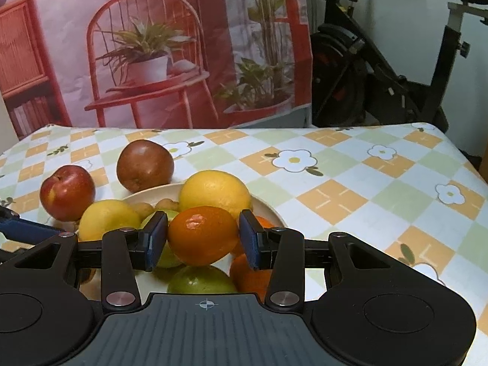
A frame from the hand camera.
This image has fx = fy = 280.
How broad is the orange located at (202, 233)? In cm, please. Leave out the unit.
3
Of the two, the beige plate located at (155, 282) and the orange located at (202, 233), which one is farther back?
beige plate
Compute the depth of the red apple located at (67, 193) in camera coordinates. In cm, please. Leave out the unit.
27
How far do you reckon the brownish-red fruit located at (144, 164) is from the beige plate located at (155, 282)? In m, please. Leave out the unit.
0.13
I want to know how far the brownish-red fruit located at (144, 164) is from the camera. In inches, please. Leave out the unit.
12
